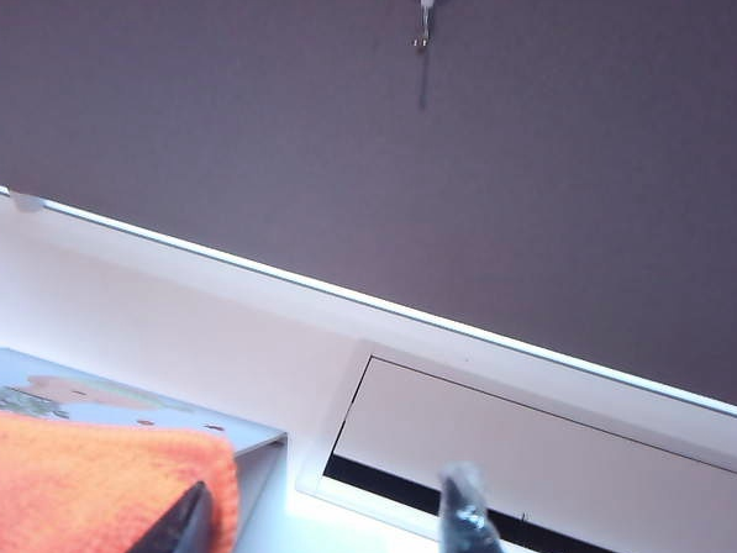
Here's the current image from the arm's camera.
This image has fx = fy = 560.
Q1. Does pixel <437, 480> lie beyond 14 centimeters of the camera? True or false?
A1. true

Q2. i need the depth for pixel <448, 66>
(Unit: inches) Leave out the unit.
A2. 10.8

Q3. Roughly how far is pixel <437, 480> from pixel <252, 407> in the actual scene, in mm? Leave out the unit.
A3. 126

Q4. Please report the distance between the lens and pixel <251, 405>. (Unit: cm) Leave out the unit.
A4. 36.9

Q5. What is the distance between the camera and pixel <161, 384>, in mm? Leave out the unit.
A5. 375

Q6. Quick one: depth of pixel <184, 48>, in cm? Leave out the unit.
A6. 31.6

